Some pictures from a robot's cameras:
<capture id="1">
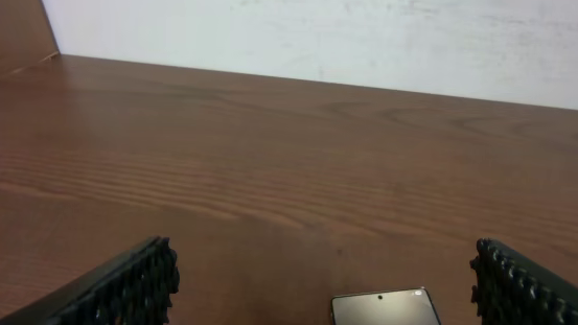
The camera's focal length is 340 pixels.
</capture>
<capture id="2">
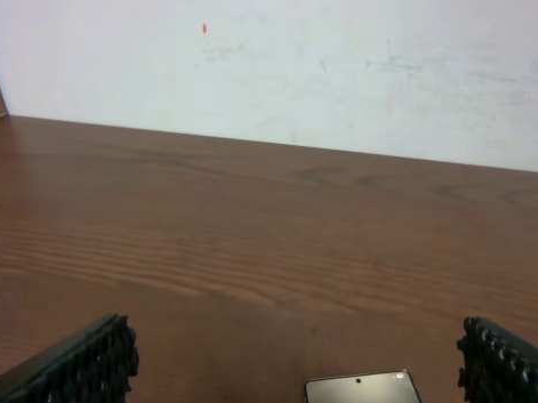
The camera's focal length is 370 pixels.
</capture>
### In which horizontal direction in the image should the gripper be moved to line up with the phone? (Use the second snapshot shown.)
right

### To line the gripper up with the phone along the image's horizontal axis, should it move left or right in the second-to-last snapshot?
right

